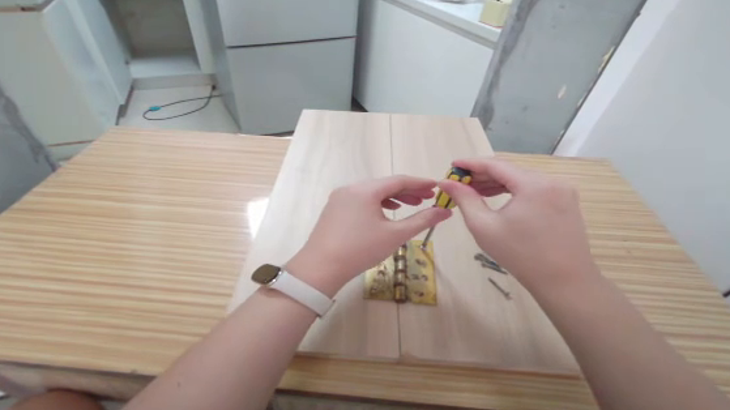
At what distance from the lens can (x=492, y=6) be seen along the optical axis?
96.1 centimetres

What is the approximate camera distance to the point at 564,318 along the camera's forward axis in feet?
0.93

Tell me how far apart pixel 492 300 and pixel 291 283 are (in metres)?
0.23

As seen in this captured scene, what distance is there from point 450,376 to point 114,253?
0.40 metres

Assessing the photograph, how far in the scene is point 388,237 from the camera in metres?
0.35

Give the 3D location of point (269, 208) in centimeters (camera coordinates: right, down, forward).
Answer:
(-12.7, 0.3, 53.0)

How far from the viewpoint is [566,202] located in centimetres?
29.1

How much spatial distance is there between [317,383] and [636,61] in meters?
0.73

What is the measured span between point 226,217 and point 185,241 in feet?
0.20

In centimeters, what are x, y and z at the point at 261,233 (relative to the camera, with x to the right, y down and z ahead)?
(-12.7, 4.4, 49.9)

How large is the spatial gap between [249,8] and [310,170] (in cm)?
117.1

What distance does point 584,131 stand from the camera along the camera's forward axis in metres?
0.74

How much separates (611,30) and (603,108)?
0.17m

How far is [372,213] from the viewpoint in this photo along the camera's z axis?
348 mm

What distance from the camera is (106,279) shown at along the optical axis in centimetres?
45.0

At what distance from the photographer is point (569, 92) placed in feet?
2.35

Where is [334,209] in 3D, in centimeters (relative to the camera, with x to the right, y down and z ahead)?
(-2.7, 0.4, 35.4)

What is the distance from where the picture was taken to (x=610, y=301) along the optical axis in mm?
282
